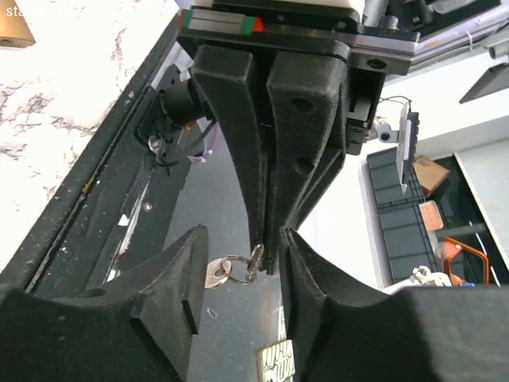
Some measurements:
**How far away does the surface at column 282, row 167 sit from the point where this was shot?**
It's about 128 mm away.

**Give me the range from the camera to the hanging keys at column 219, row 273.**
The depth is 157 mm.

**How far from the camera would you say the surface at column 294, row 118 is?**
It's about 102 mm away.

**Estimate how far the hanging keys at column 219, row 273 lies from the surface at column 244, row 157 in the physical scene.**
Just about 62 mm.

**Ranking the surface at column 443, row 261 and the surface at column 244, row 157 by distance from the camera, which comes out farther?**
I think the surface at column 443, row 261.

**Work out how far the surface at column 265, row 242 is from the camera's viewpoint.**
Somewhere near 164 mm.

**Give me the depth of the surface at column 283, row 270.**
It's roughly 138 mm from the lens.

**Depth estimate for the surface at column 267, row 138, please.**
It's about 124 mm away.

